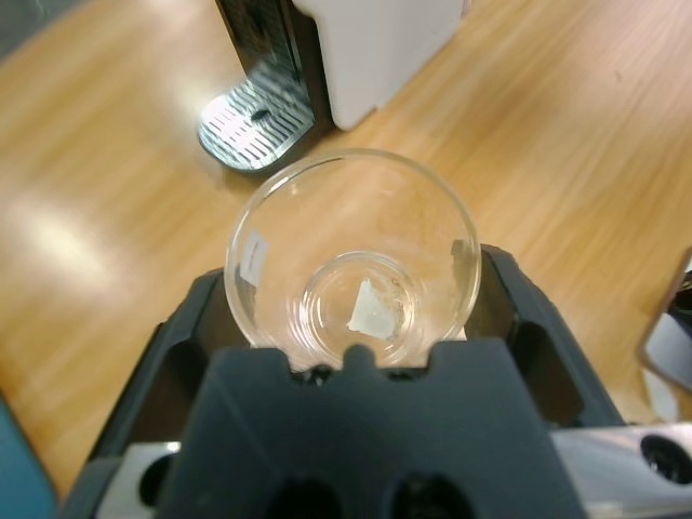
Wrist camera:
(1) How far off is the point at (384, 69) from whoever took this picture (centimeters)? Round it. Return JSON.
Solution: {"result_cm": 27}
(2) farther from camera: the point at (509, 18) or the point at (641, 110)? Return JSON.
Solution: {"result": "point at (509, 18)"}
(3) does the camera sit more than 2 cm from the point at (621, 443)
Return JSON.
Solution: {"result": true}
(4) distance camera the point at (418, 114)
[centimeters] Round it. Return JSON.
Solution: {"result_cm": 29}
(5) Estimate the distance that separates the point at (621, 443) and the point at (262, 141). [centimeters] Round it. Return JSON.
Solution: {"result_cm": 28}
(6) Depth of the point at (262, 141) from the viewer (centimeters)? Round it. Return JSON.
Solution: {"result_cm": 26}
